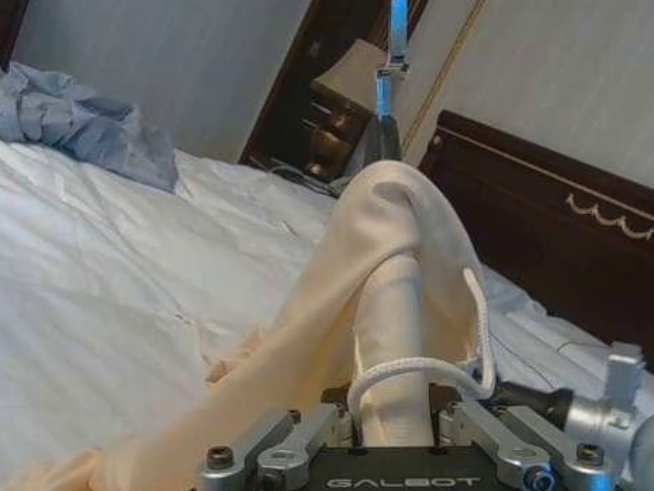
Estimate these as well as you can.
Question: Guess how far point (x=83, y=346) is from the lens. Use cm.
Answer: 54.8 centimetres.

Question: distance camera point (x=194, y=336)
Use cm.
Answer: 68.1 centimetres.

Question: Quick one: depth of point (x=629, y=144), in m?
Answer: 1.950 metres.

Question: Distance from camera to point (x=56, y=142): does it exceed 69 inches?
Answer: No.

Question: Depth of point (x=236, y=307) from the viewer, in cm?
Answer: 83.9 centimetres.

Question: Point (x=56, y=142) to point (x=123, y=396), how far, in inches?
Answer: 30.9 inches.

